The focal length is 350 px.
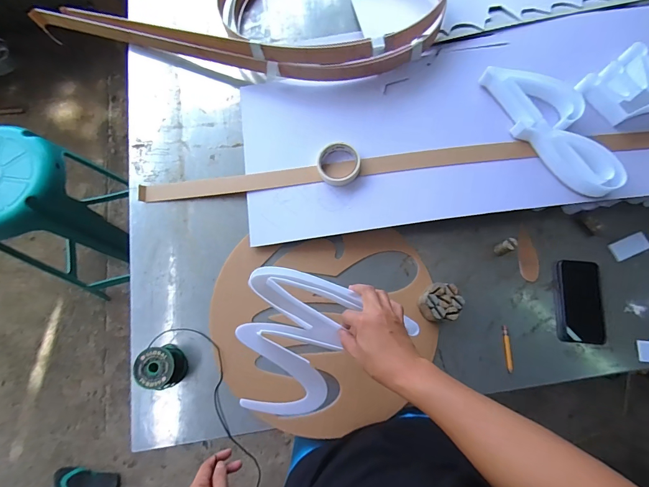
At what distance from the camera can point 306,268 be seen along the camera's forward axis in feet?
2.349

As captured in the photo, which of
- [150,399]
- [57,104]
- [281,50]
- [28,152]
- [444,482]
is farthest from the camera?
[57,104]

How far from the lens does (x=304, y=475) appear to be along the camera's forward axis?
542 millimetres

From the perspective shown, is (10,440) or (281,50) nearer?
(281,50)

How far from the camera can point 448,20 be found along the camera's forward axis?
81.5 cm

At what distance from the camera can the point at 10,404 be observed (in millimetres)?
1321

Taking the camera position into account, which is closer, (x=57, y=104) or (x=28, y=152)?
(x=28, y=152)

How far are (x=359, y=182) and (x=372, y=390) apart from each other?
1.348ft

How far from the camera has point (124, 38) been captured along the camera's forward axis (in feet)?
2.818

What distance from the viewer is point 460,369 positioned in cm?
66.8

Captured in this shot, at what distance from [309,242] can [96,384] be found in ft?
3.754

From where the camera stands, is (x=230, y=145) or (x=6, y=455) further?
(x=6, y=455)

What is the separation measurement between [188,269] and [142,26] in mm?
642

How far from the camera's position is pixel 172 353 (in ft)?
2.026

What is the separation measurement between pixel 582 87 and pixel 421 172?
38.7 centimetres

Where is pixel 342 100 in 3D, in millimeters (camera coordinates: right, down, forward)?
(42, -330, 797)

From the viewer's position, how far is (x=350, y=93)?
2.597ft

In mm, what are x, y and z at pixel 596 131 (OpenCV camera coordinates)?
(572, -235, 729)

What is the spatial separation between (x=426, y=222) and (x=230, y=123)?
494 millimetres

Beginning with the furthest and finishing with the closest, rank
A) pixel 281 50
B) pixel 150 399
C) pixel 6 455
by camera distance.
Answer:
pixel 6 455, pixel 281 50, pixel 150 399

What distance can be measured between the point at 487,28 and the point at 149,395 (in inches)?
42.30

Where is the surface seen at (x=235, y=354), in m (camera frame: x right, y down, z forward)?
(-0.172, 0.216, 0.673)

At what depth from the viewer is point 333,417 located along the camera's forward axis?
65.1 cm
